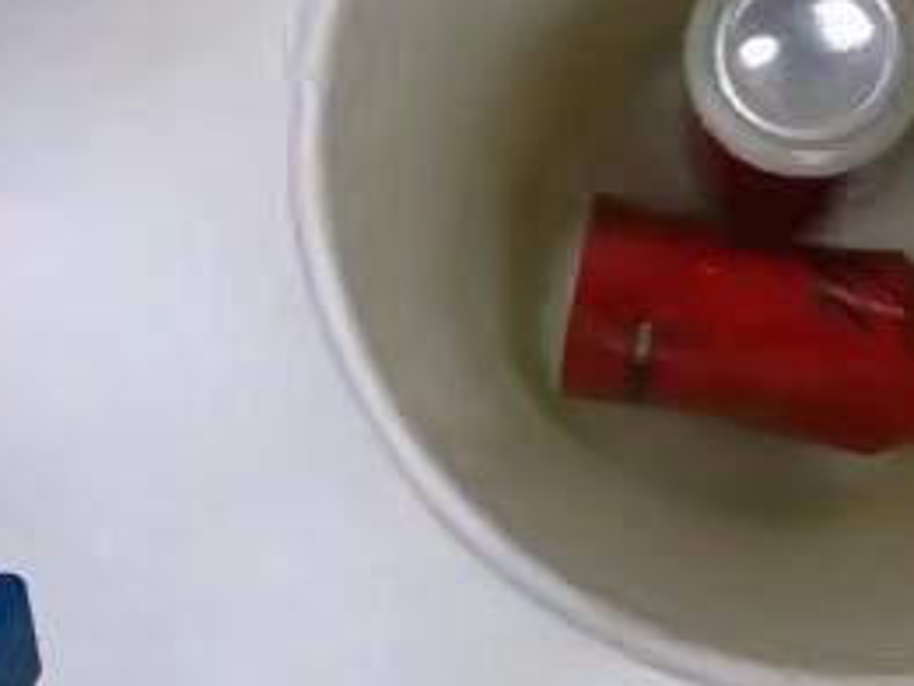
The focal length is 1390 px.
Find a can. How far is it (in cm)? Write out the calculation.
Pixel: (856, 351)
Edge pixels: (741, 423), (775, 251)
Apparent size = √((775 − 741)² + (423 − 251)²) = 175 px
Actual size ≈ 5.4 cm
Depth = focal length × actual size / apparent size = 1390 × 5.4 / 175 = 42.9 cm
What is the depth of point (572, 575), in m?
0.242
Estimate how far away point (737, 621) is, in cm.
26.0
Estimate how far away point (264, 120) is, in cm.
52.1
